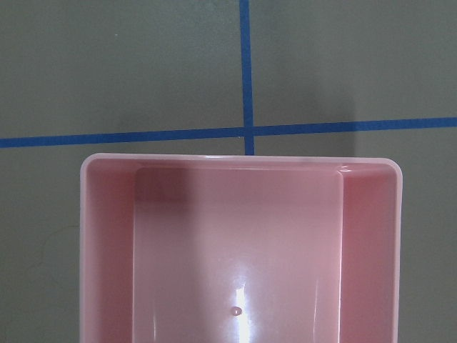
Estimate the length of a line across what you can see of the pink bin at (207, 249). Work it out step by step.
True size ≈ 24.2 cm
Edges: (80, 248), (398, 250)
Size in pixels = √((398 − 80)² + (250 − 248)²) = 318 px
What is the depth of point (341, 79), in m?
0.344
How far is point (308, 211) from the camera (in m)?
0.346
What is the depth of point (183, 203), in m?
0.349
